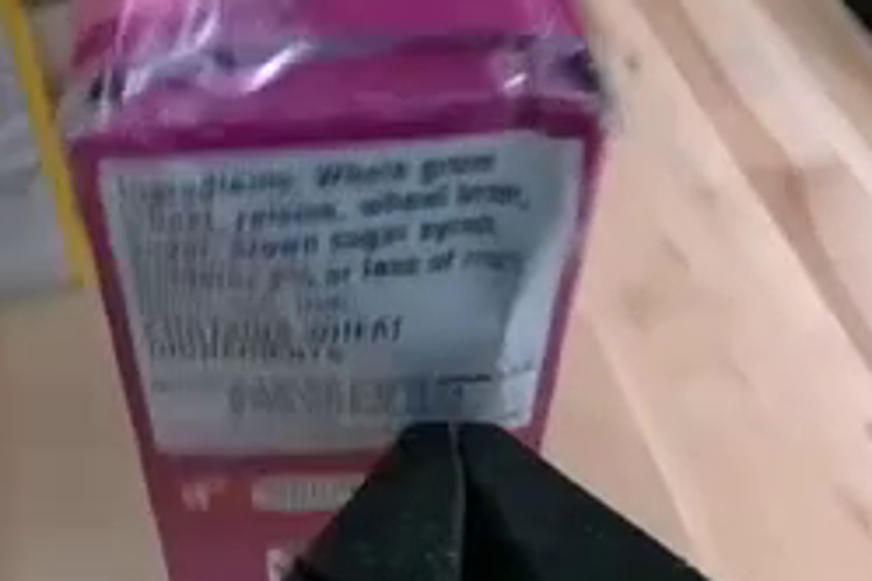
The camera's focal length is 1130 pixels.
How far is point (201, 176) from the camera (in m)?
0.089
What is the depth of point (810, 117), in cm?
47.4
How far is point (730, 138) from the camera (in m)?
0.465
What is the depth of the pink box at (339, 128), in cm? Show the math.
Real span ≈ 4.2 cm
Edges: (75, 192), (596, 66)
Apparent span = √((596 − 75)² + (192 − 66)²) = 536 px
Distance = focal length × real span / apparent span = 1130 × 4.2 / 536 = 8.9 cm
